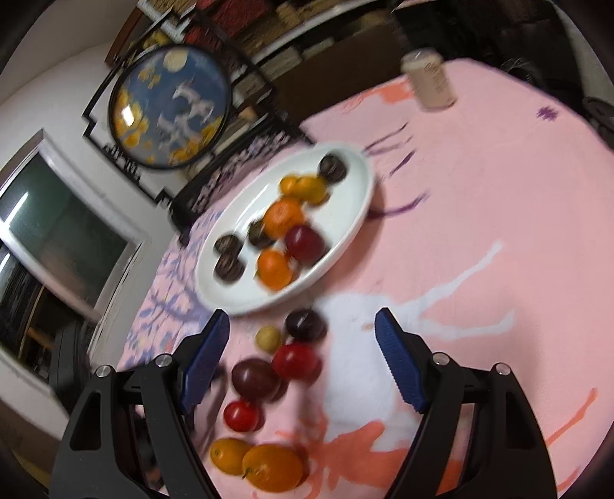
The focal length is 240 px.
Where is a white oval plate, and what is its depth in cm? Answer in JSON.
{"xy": [340, 219], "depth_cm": 24.0}
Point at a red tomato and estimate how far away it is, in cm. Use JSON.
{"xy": [241, 416], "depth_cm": 14.3}
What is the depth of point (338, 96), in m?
0.94
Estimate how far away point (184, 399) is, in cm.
5.9
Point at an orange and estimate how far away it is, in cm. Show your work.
Pixel: (284, 213)
Edges: (263, 230), (300, 204)
Size in the image = √((300 − 263)² + (230 − 204)²) = 45 px
Physical size ≈ 4.9 cm
Depth = focal length × physical size ÷ size in the image = 240 × 4.9 ÷ 45 = 26.1 cm
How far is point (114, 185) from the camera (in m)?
1.03
